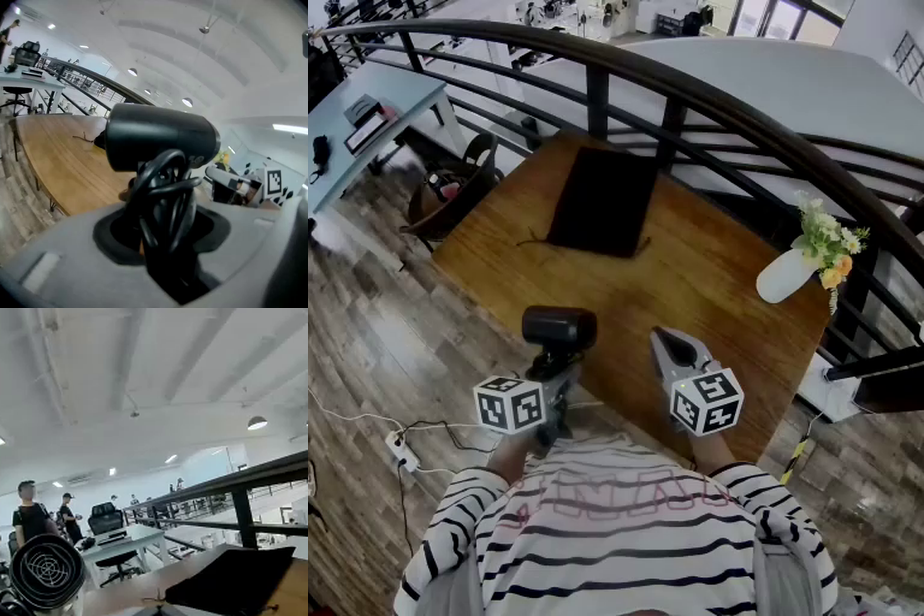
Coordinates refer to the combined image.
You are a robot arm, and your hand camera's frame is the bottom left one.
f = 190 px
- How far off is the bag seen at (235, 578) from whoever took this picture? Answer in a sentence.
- The distance between the camera and the bag seen at (235, 578) comes out to 1.6ft.
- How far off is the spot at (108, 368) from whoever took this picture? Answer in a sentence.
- The distance between the camera and the spot at (108, 368) comes out to 12.6ft.
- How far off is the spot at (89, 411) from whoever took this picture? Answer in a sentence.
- The distance between the camera and the spot at (89, 411) comes out to 15.7ft.
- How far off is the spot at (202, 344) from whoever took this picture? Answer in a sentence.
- The distance between the camera and the spot at (202, 344) comes out to 12.0ft.
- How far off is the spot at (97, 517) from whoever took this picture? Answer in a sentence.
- The distance between the camera and the spot at (97, 517) comes out to 9.8ft.
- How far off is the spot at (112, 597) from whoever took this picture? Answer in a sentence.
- The distance between the camera and the spot at (112, 597) comes out to 1.8ft.
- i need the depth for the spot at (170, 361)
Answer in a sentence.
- Along the camera's viewing axis, the spot at (170, 361) is 13.2ft out.
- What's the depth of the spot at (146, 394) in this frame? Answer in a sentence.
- The distance between the camera and the spot at (146, 394) comes out to 15.6ft.
